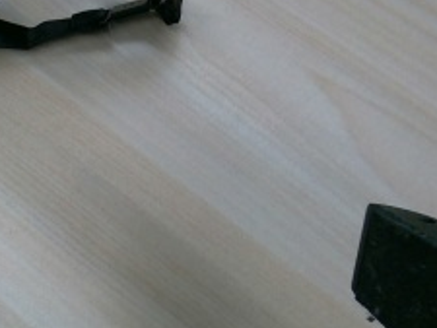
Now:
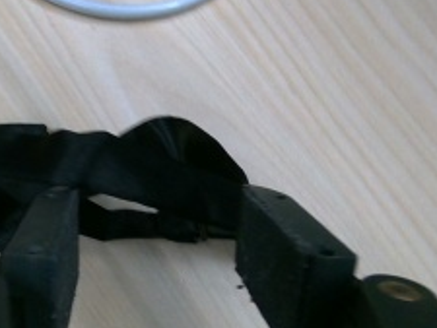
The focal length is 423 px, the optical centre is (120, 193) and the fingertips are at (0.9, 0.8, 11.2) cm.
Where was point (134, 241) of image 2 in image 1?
[60, 48]
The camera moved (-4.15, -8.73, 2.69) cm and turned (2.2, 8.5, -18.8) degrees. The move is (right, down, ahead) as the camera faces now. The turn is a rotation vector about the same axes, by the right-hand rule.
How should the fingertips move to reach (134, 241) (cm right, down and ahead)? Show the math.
In image 1: (60, 48)
Lens distortion: small
Corrected for the turn = (60, 48) rotated by (-2.2, -8.5, 18.8) degrees = (45, 41)
Shift in y = 41 − 241 = -200 px
Pixels from centre = 41 − 193 = -152 px
Depth = (focal length × move down − pixels from centre × move ahead) ÷ shift = (423 × (-8.73) − (-152) × 2.69) ÷ (-200) = (-3692.79 − (-408.88)) ÷ (-200) = -3283.91 ÷ (-200) = 16.4 cm
Right of the camera = (x − centre x) × depth ÷ focal length = (134 − 120) × 16.4 ÷ 423 = 0.5 cm
Down from the camera = (y − centre y) × depth ÷ focal length = (241 − 193) × 16.4 ÷ 423 = 1.9 cm
From the fingertips = (right, down, depth) − fingertips = (0.5, 1.9, 16.4) − (0.9, 0.8, 11.2) = (-0.4, 1.1, 5.2) cm
Would closing now pinch that exact spot? no
